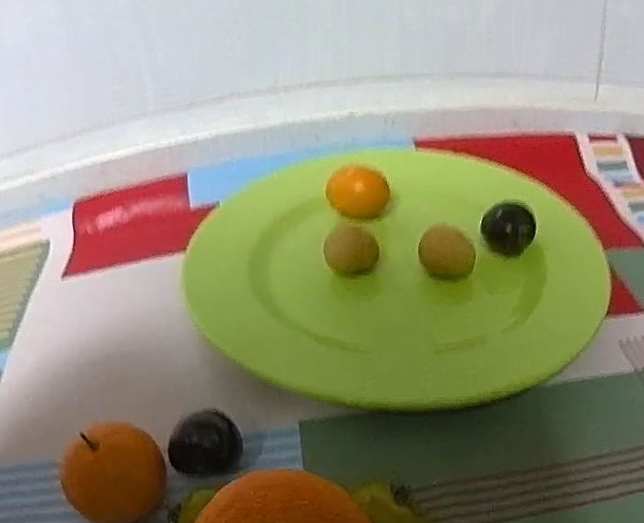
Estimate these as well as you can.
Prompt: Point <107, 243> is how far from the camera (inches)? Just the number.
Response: 13.9

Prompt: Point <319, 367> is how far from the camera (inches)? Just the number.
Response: 8.9

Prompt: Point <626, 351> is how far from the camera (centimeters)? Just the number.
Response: 24.1

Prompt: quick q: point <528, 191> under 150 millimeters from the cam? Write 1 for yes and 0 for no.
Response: 0

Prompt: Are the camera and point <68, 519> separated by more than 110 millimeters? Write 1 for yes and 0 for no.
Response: 1

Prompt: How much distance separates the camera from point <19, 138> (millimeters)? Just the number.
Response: 367

